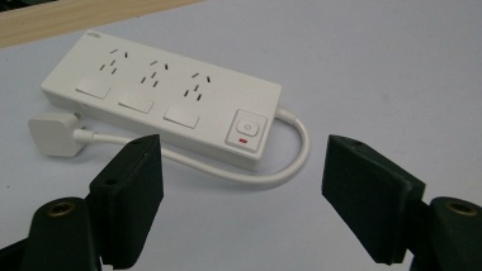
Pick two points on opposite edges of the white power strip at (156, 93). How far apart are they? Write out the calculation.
Physical size: about 21.2 cm
Endpoints: (60, 63), (269, 128)
Size in the image = sqrt((269 - 60)^2 + (128 - 63)^2) = 219 px
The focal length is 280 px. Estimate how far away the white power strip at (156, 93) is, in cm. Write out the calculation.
Depth = focal length * physical size / size in the image = 280 * 21.2 / 219 = 27.1 cm
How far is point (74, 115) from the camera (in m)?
0.232
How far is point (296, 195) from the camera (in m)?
0.239
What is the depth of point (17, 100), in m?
0.275
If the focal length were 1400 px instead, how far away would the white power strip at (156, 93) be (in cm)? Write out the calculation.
Depth = focal length * physical size / size in the image = 1400 * 21.2 / 219 = 135.5 cm
